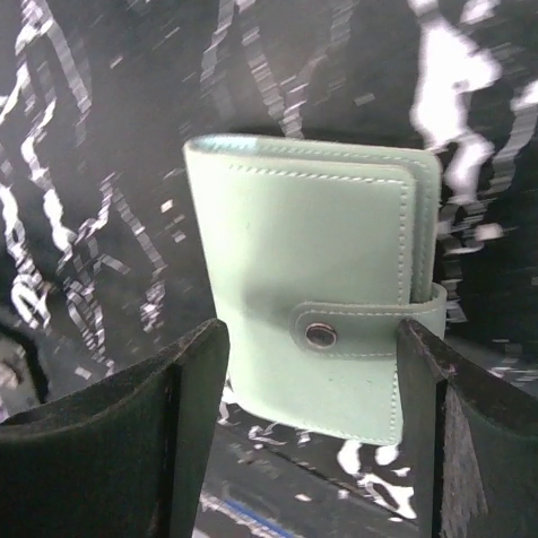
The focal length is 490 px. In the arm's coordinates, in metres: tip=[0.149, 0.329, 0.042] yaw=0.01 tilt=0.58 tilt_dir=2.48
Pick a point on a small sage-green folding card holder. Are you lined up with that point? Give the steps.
Small sage-green folding card holder: pixel (306, 244)
Going straight down, the gripper lands at: (317, 319)
Gap right in the image ≈ -0.005 m
Gap up in the image ≈ 0.024 m
Image right, in the arm's axes = (cos(yaw), sin(yaw)) = (cos(0.01), sin(0.01)) = (1.000, 0.010)
Image up, in the arm's axes = (-sin(yaw), cos(yaw)) = (-0.010, 1.000)
Move = gap right · image right + gap up · image up = -0.005 · (1.000, 0.010) + 0.024 · (-0.010, 1.000) = (-0.005, 0.024) m
Target = tip + move = (0.149, 0.329) + (-0.005, 0.024) = (0.144, 0.353) m
Distance to move = √((-0.005)² + 0.024²) = 0.025 m
Lined up (within 0.02 m)? 0.025 ≥ 0.02, so no
